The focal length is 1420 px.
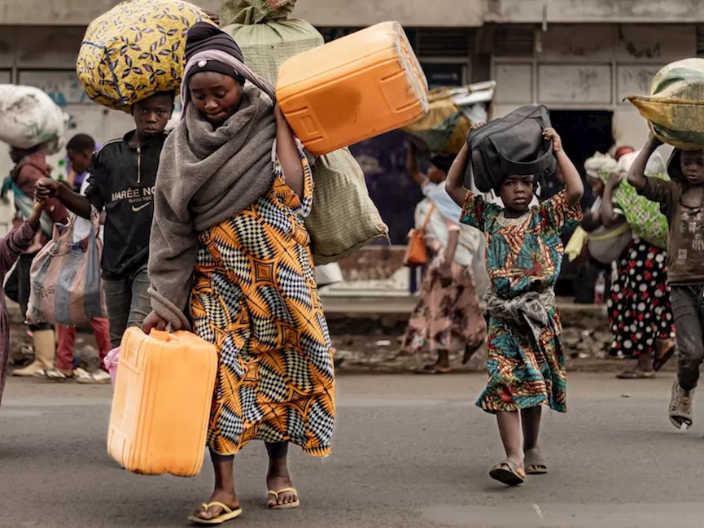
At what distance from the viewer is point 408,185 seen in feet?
56.8

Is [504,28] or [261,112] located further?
[504,28]

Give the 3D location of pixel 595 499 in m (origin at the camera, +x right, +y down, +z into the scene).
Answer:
(0.99, 0.96, 5.79)

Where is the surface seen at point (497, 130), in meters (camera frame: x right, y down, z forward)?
(0.62, -0.57, 6.05)

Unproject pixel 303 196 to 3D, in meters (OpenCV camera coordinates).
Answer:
(-0.18, -0.25, 5.24)

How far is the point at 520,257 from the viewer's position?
6169 mm

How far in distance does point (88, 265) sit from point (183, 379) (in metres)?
2.11

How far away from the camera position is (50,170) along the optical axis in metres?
11.0

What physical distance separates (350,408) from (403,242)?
8.73 m

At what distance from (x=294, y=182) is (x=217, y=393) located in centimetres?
81

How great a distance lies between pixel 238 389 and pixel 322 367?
33 cm

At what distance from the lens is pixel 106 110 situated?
680 inches

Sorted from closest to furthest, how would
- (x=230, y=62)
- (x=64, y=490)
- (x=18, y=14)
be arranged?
(x=230, y=62), (x=64, y=490), (x=18, y=14)

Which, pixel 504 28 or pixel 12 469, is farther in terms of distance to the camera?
pixel 504 28

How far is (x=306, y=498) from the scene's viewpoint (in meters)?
5.80

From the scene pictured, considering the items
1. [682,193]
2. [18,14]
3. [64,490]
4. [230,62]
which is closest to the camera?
[230,62]

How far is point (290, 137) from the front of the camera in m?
5.15

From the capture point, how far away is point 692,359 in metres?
7.30

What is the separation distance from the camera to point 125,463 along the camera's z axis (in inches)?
194

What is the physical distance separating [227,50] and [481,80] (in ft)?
40.0

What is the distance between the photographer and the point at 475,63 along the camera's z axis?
17.2 meters

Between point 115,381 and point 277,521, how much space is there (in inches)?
31.2

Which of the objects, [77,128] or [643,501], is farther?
[77,128]
